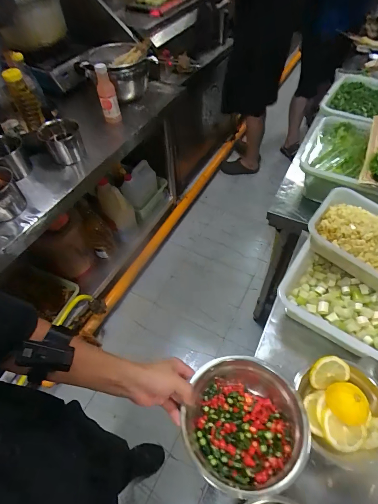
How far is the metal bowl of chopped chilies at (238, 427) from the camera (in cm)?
47.5
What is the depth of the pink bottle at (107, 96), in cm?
102.8
